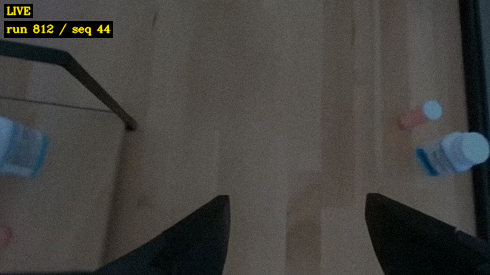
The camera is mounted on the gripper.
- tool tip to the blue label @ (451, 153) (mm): 341
